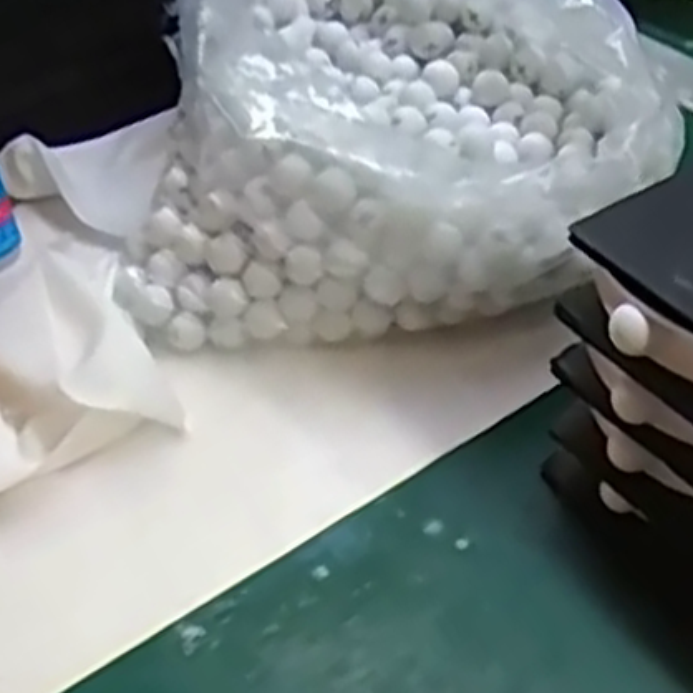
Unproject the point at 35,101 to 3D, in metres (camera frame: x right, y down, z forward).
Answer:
(-0.150, -0.118, 0.574)

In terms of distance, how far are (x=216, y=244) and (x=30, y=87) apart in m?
0.164

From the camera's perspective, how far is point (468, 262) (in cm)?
43.8

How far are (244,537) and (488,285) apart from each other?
0.133m

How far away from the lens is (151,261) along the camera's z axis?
47.8 cm

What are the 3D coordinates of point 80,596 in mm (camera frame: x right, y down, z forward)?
(-89, 85, 389)

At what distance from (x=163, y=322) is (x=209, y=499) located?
9.1 cm

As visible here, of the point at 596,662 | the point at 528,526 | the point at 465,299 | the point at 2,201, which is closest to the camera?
the point at 596,662

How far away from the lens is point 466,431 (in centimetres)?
44.1

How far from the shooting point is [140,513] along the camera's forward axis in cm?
41.5

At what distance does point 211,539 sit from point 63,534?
0.176 ft

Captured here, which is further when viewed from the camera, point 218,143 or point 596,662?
point 218,143

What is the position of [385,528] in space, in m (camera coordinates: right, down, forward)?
(0.014, 0.066, 0.408)

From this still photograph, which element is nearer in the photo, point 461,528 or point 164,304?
point 461,528

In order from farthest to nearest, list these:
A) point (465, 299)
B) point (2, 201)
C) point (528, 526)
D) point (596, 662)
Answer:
point (2, 201) > point (465, 299) > point (528, 526) > point (596, 662)

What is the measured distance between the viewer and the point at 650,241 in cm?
33.8

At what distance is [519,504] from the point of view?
0.408m

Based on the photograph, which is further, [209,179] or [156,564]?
[209,179]

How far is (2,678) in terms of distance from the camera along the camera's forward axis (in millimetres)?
366

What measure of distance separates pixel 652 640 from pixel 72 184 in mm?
361

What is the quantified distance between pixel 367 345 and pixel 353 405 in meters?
0.032

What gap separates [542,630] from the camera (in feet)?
1.217

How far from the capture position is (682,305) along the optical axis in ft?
1.022
